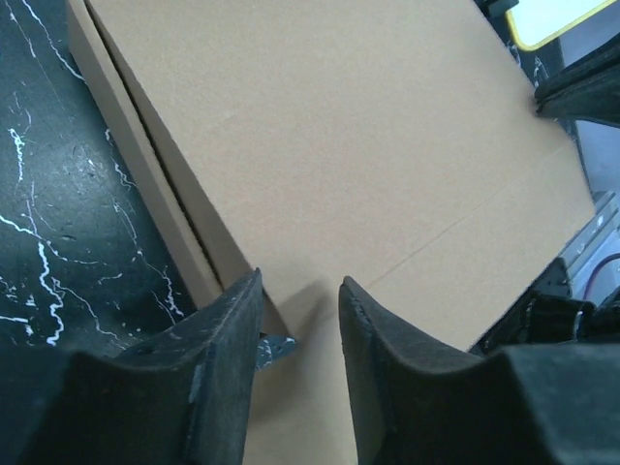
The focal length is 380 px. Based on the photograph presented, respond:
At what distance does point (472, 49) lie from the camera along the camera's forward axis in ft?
0.818

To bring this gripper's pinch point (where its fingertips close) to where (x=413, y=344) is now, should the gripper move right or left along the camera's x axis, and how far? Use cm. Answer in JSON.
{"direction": "right", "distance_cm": 2.5}

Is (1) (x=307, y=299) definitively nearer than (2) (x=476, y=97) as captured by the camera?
Yes

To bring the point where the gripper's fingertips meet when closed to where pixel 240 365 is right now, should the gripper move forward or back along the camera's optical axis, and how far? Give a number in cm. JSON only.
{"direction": "back", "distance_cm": 6.3}

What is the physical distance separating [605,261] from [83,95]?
720mm

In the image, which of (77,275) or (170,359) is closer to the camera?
(170,359)

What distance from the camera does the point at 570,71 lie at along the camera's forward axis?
24.4 centimetres

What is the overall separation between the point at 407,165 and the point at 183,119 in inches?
4.36

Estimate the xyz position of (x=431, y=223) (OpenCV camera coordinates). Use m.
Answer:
(0.065, -0.006, 0.192)

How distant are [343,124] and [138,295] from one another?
0.159 metres

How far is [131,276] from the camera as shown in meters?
0.231

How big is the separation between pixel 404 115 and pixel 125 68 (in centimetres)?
13.7

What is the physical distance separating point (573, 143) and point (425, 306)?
0.195 m

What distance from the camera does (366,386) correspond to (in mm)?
66

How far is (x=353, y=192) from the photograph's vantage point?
0.175 metres

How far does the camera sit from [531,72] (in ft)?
1.539

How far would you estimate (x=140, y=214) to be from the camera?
234 millimetres

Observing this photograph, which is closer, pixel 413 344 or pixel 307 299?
pixel 413 344

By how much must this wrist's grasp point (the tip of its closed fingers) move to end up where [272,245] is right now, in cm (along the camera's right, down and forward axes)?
(-1.0, -1.5, 0.2)

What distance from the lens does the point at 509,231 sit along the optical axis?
0.720 ft

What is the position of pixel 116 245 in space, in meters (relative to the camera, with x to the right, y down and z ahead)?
(-0.112, 0.006, 0.226)

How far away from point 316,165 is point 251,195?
35mm

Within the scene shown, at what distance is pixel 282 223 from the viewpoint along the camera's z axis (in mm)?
156

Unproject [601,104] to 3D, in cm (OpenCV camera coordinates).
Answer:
(18.9, -8.3, 23.7)

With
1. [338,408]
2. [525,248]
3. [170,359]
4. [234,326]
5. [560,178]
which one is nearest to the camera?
[170,359]

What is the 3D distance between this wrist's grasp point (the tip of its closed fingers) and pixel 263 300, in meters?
0.015

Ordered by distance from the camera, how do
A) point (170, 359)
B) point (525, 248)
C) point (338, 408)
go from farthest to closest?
point (525, 248) > point (338, 408) > point (170, 359)
